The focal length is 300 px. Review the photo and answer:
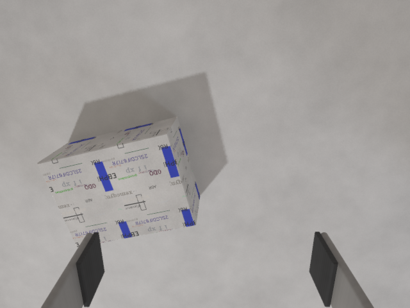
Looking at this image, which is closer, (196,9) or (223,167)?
(196,9)

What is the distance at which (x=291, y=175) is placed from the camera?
0.941 ft

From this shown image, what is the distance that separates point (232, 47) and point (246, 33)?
15 millimetres

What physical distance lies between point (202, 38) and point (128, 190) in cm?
13.9

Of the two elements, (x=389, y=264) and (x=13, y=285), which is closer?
(x=389, y=264)

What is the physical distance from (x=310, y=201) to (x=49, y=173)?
23.8 centimetres

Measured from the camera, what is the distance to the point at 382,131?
0.267 m

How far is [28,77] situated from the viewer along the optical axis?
26.8 cm

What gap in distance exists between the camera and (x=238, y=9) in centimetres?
23.9

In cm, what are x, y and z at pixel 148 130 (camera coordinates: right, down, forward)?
(-4.7, -2.0, 25.1)

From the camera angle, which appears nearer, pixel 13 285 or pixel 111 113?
pixel 111 113

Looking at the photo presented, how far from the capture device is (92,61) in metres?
0.260

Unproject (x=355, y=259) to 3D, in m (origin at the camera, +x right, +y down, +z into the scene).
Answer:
(0.159, 0.110, 0.316)

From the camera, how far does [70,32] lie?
0.253 meters

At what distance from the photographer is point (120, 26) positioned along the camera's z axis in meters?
0.249

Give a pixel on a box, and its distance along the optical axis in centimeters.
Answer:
(124, 182), 24.1 centimeters

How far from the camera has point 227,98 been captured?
0.264 metres

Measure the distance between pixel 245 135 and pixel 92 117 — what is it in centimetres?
14.2
